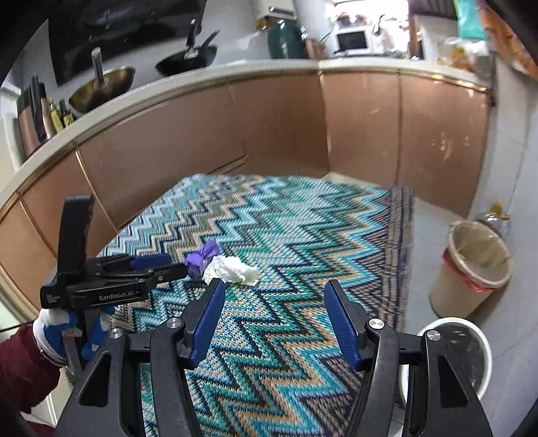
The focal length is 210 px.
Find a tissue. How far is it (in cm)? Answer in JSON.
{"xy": [228, 269], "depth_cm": 25.0}
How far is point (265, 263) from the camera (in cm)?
28.0
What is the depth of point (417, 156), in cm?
80.8
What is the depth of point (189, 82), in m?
0.517
